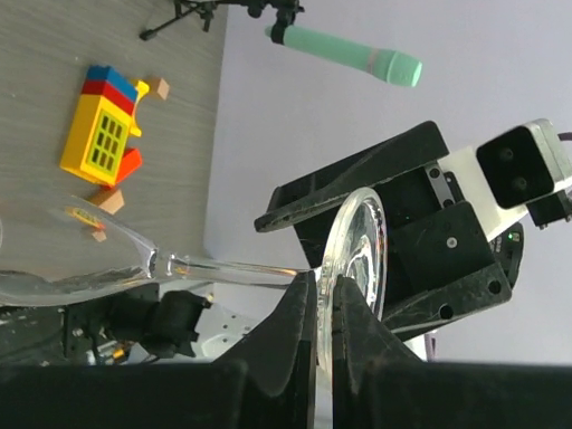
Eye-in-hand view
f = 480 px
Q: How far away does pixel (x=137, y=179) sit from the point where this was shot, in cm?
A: 75.4 cm
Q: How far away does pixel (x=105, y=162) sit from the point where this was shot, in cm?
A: 63.4 cm
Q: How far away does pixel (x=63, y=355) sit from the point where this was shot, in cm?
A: 64.4 cm
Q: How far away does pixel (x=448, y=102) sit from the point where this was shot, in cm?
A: 85.9 cm
